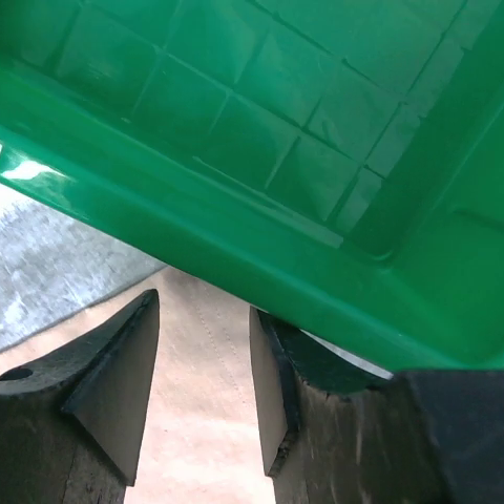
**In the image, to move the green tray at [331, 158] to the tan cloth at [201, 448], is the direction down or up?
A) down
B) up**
A) down

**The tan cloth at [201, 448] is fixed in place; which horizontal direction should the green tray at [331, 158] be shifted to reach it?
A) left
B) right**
A) left

